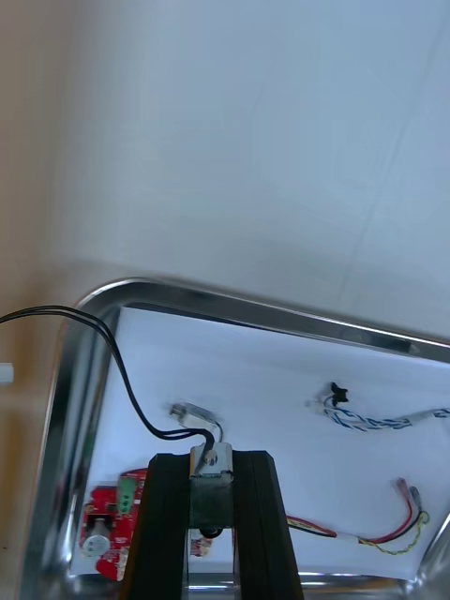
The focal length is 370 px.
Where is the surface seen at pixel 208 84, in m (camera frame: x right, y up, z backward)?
(-0.004, 0.102, -0.180)

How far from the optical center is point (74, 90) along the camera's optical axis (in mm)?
172

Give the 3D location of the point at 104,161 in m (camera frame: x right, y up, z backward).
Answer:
(-0.056, 0.065, -0.184)

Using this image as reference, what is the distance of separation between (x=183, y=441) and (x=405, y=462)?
0.583 ft

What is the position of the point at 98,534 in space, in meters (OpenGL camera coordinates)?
(-0.074, -0.154, -0.229)

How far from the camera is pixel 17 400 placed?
21.7cm

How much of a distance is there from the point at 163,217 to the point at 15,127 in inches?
3.20

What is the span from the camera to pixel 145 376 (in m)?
0.222

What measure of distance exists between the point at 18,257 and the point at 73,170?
54 mm

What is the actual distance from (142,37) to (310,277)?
0.496 ft

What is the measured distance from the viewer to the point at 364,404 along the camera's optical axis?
0.258 m

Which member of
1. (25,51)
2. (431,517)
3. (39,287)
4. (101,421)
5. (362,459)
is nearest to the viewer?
(25,51)

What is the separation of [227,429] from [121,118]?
0.644 ft

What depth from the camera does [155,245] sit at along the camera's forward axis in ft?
0.659

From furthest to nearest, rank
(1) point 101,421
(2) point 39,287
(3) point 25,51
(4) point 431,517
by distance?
(4) point 431,517, (1) point 101,421, (2) point 39,287, (3) point 25,51

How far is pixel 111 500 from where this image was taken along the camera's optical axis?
0.792 feet

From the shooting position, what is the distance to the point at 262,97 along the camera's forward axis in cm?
18.6

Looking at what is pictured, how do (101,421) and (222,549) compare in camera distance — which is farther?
(222,549)

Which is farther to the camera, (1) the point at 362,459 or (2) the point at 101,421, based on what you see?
(1) the point at 362,459

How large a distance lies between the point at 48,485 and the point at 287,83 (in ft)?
0.830

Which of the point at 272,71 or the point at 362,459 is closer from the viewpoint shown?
the point at 272,71

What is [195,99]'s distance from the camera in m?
0.182

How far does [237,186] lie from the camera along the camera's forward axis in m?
0.198
